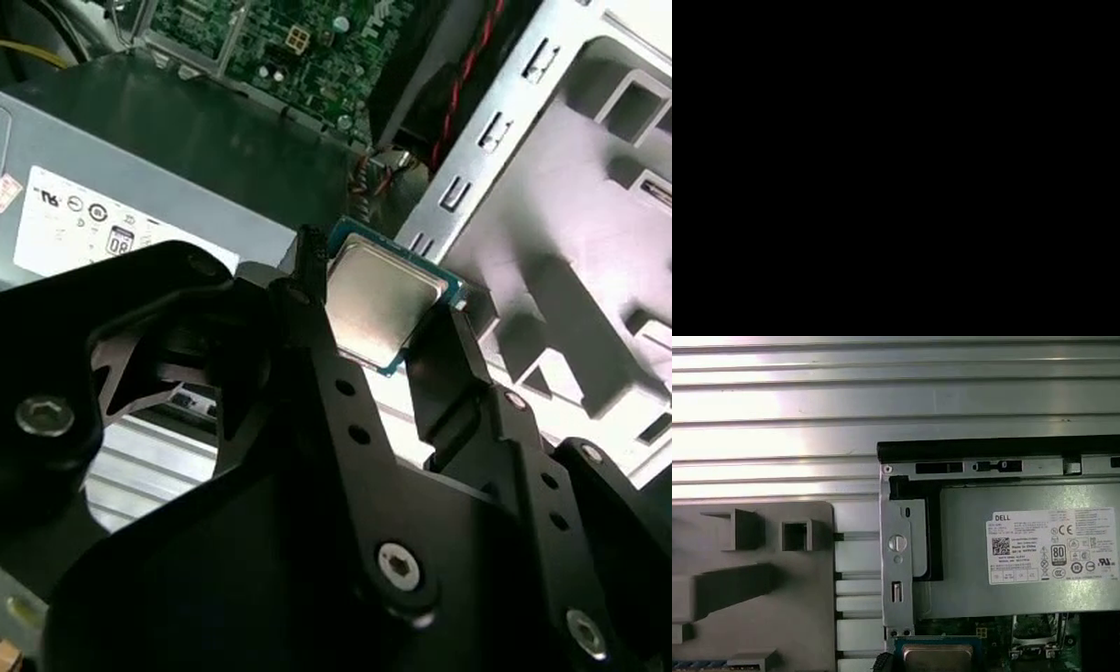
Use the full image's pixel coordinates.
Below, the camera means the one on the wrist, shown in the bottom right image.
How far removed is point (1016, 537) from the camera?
21.0 centimetres

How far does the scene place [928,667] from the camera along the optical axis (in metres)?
0.15

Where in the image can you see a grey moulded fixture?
(725, 604)

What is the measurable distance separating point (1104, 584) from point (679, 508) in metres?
0.39

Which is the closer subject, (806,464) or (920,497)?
(920,497)

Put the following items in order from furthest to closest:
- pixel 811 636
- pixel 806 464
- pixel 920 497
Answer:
pixel 806 464
pixel 811 636
pixel 920 497

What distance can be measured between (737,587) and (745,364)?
240 millimetres

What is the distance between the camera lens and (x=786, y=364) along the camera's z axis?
0.40 meters

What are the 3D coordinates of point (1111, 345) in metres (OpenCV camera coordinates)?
(0.228, -0.168, 0.380)

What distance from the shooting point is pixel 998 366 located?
384 millimetres

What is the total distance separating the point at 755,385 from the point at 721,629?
255mm

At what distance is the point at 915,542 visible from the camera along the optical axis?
0.657 ft

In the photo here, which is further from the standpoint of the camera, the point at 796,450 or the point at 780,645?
the point at 796,450

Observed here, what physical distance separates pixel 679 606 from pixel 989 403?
325 mm

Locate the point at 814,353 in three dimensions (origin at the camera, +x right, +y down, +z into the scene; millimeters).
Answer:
(-85, -158, 396)

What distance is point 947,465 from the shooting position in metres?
0.21

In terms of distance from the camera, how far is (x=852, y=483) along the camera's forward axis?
380 mm

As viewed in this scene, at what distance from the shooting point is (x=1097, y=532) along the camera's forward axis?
0.21 meters
